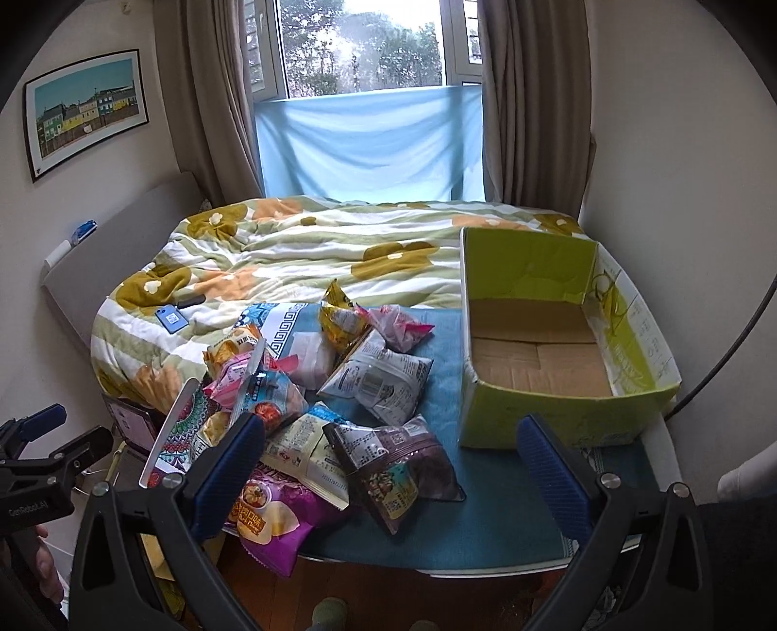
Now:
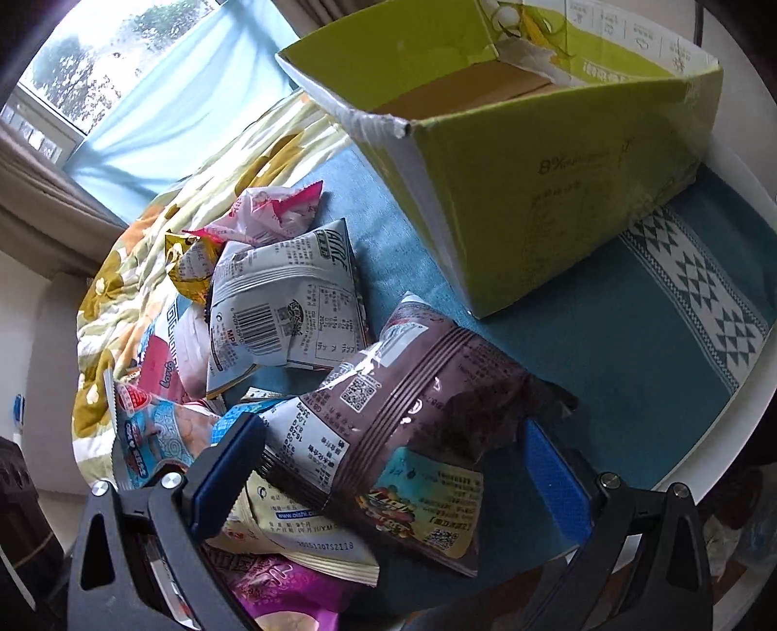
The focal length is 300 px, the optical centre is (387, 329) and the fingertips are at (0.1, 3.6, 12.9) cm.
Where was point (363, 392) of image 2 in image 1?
[399, 439]
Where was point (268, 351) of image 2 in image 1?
[366, 397]
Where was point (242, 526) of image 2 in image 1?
[296, 454]
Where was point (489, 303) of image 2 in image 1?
[467, 442]
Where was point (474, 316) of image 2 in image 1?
[458, 442]
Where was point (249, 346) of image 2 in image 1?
[361, 390]
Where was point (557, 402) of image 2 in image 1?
[457, 492]
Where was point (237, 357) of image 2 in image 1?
[351, 390]
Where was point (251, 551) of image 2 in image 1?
[278, 468]
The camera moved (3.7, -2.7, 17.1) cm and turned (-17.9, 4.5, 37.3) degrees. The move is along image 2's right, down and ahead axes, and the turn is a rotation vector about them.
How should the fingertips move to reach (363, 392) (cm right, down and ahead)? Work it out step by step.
Same point in image 1: (399, 439)
Lens distortion: too large to triangulate
Depth by eye ~ 10.6 cm
Right of the camera = (x - centre x) * depth / focal length = (363 - 387) * 10.6 / 300 = -0.8 cm
Down from the camera = (y - centre y) * depth / focal length = (392 - 329) * 10.6 / 300 = 2.2 cm
Offset = (right, down, depth) - fingertips = (-0.8, 2.2, 10.6) - (0.1, 3.6, 12.9) = (-0.9, -1.4, -2.3) cm
Between the fingers? no
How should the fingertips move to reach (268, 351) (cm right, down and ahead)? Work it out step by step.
Same point in image 1: (366, 397)
Lens distortion: too large to triangulate
Depth by eye ~ 15.2 cm
Right of the camera ~ -6.4 cm
Down from the camera ~ 1.2 cm
Offset = (right, down, depth) - fingertips = (-6.4, 1.2, 15.2) - (0.1, 3.6, 12.9) = (-6.5, -2.4, 2.3) cm
Between the fingers? no
